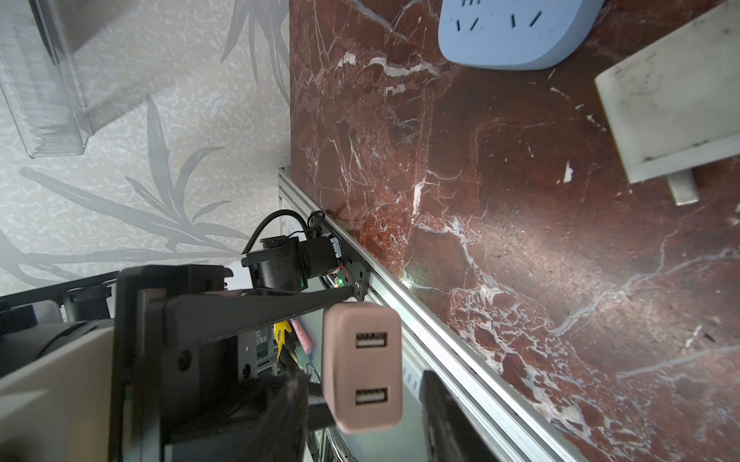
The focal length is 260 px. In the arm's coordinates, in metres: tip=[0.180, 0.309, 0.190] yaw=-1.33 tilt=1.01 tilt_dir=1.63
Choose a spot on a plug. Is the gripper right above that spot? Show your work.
Plug: at (362, 368)
Going straight down, the gripper lands at: (357, 381)
Error right in the picture ≈ -0.001 m
Error up in the picture ≈ 0.003 m
Picture right, in the arm's axes = (cos(yaw), sin(yaw)) = (cos(-1.33), sin(-1.33)) = (0.238, -0.971)
Picture up, in the arm's axes = (-sin(yaw), cos(yaw)) = (0.971, 0.238)
Move = error right × picture right + error up × picture up = -0.001 × (0.238, -0.971) + 0.003 × (0.971, 0.238) = (0.003, 0.002) m
Goal = tip + move = (0.180, 0.309) + (0.003, 0.002) = (0.183, 0.311) m
Distance to move = √(0.003² + 0.002²) = 0.004 m
Lined up (within 0.02 m)? 0.004 < 0.02, so yes
